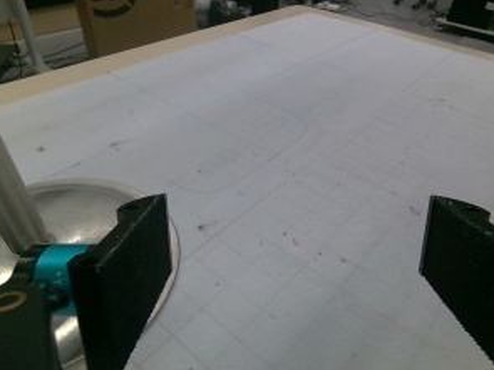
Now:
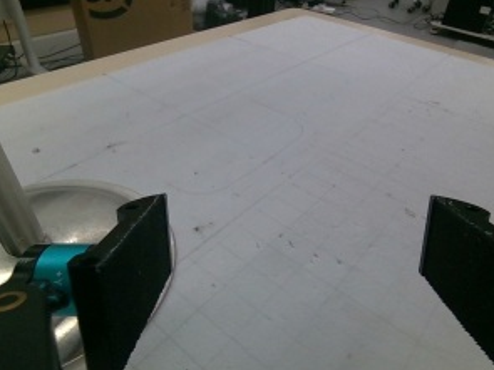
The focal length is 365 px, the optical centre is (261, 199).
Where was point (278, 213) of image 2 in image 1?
[282, 211]
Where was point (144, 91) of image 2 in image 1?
[148, 89]
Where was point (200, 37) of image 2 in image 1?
[203, 35]
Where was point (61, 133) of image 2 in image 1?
[64, 131]
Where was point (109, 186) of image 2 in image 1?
[113, 185]
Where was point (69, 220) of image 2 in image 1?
[73, 218]
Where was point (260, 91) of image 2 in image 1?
[264, 88]
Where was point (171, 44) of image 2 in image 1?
[175, 42]
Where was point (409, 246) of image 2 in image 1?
[414, 245]
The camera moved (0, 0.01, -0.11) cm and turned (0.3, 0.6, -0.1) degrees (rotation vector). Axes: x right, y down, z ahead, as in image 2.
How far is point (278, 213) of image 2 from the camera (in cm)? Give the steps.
In image 1: (282, 211)
Lens distortion: small
Corrected for the turn = (282, 211) rotated by (-0.3, -0.6, 0.1) degrees = (278, 213)
Shift in x = 278 - 278 = 0 px, too small to triangulate
Depth by eye ≈ 24.8 cm
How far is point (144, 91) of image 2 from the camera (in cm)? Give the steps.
In image 1: (148, 89)
Lens distortion: small
Corrected for the turn = (148, 89) rotated by (-0.3, -0.6, 0.1) degrees = (144, 91)
Shift in x = 144 - 144 = 0 px, too small to triangulate
Depth by eye ≈ 37.6 cm
